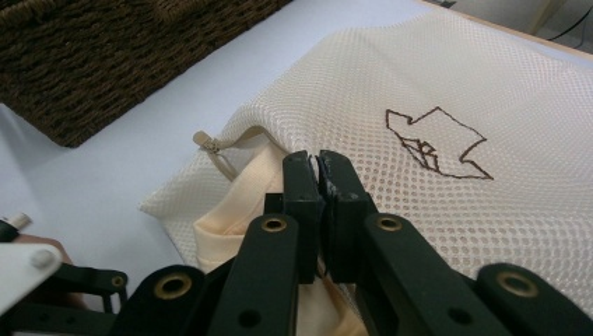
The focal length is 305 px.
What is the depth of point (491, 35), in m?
0.312
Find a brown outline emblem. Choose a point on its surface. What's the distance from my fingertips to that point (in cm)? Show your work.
Where the fingertips would meet: at (319, 185), depth ≈ 11.2 cm
Brown outline emblem: at (436, 144), depth ≈ 23.7 cm
Ahead = object depth − fingertip depth = 23.7 − 11.2 = 12.5 cm
Right of the fingertips ≈ 10.1 cm
Down from the fingertips ≈ -2.4 cm
Straight-line distance = √(ahead² + right² + down²) = √(12.5² + 10.1² + (-2.4)²) = 16.2 cm
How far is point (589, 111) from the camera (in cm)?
24.6
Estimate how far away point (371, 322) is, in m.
0.070
